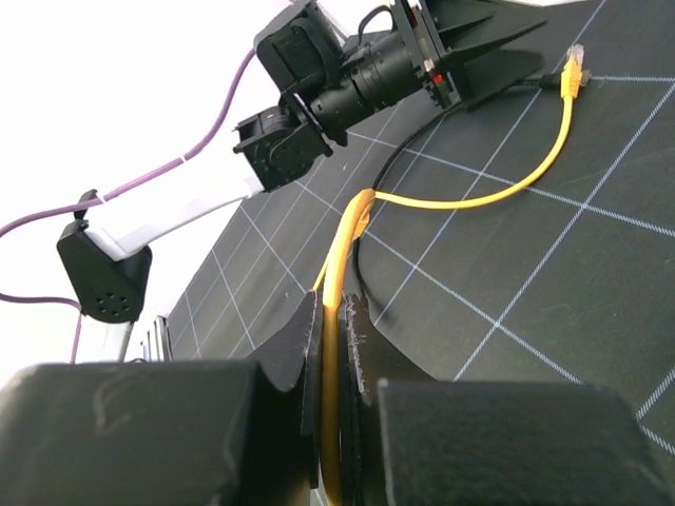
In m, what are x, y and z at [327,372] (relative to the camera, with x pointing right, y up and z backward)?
(-0.003, -0.030, -0.105)

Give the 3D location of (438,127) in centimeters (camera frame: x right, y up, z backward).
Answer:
(11.3, 14.3, -47.1)

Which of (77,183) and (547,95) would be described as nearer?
(547,95)

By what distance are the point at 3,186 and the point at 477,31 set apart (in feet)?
2.680

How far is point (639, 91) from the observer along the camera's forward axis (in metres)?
0.307

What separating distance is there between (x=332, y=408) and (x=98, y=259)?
39.8 cm

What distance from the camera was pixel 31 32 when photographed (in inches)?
26.24

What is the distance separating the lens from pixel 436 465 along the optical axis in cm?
3.1

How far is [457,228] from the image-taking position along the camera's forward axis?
15.09 inches

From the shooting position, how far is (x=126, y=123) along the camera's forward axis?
766mm

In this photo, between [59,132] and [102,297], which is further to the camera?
[59,132]

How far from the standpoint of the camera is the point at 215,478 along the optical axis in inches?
1.36

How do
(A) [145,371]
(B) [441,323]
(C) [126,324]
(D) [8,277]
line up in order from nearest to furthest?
(A) [145,371]
(B) [441,323]
(C) [126,324]
(D) [8,277]

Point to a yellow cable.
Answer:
(332, 370)

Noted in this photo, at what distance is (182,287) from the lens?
3.007ft

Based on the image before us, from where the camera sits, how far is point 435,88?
1.150 ft

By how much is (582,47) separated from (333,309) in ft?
1.240

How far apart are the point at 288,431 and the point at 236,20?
0.873 metres
